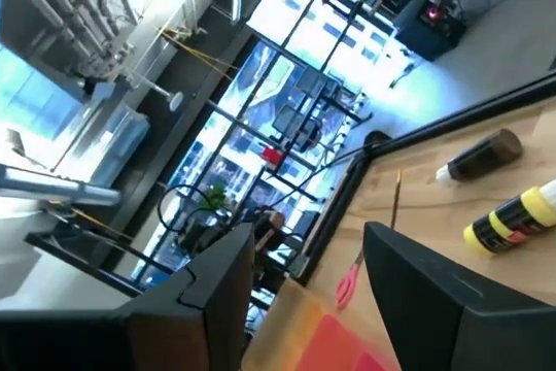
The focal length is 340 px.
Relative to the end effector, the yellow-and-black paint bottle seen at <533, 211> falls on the right.
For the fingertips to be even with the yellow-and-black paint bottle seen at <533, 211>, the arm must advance 0.152 metres.
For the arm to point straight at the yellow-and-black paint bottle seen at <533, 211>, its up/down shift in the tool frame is 0.062 metres down.
